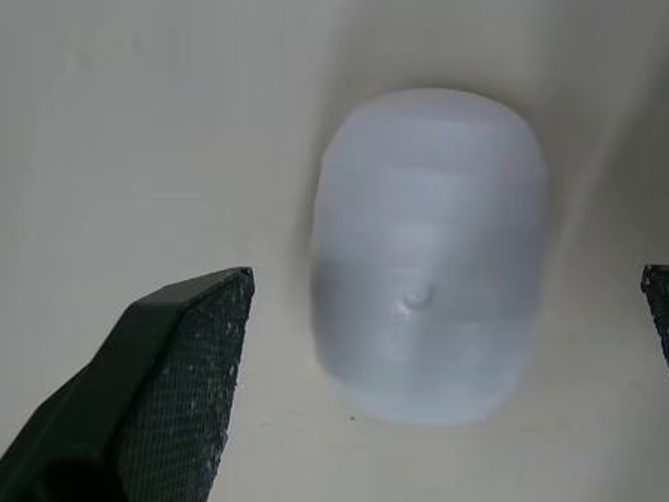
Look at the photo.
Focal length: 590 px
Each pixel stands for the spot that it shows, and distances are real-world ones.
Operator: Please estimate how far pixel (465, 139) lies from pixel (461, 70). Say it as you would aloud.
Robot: Two centimetres.
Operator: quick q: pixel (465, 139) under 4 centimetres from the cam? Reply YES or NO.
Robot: NO.
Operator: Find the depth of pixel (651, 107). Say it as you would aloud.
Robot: Ten centimetres.
